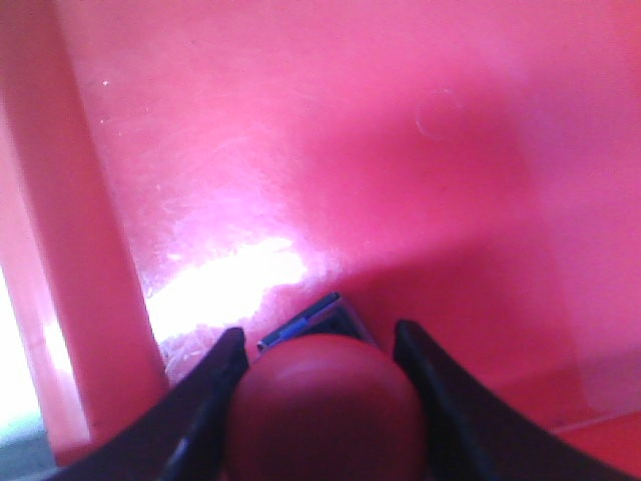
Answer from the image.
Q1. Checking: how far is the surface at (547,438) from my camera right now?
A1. 7.0 centimetres or so.

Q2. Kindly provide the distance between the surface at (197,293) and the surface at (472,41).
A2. Looks like 12.3 centimetres.

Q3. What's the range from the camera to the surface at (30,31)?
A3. I'd say 16.1 centimetres.

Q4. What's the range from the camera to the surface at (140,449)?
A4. Maybe 7.0 centimetres.

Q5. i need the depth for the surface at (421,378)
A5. Around 9.4 centimetres.

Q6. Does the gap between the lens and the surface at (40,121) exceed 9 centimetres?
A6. Yes.

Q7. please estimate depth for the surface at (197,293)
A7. Maybe 16.4 centimetres.

